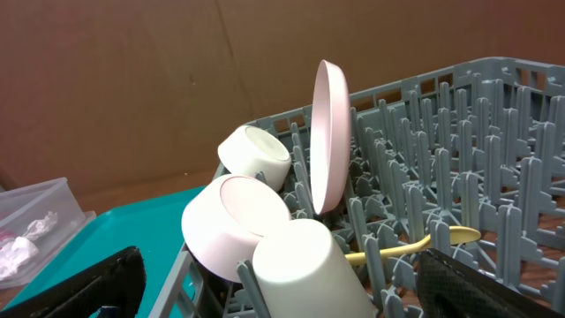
Query: How far into the scene is the spot at pixel column 20, row 85, counting from the camera, in inches?
Result: 26.0 inches.
Query: what depth is the spot at pixel column 252, row 41 at
[inches]
Result: 21.8 inches.
Query: Find the distance between the spot at pixel column 141, row 180 and the camera. [inches]
Result: 29.1 inches.
Query: depth from camera for the spot at pixel column 244, row 116
[inches]
Result: 24.6 inches.
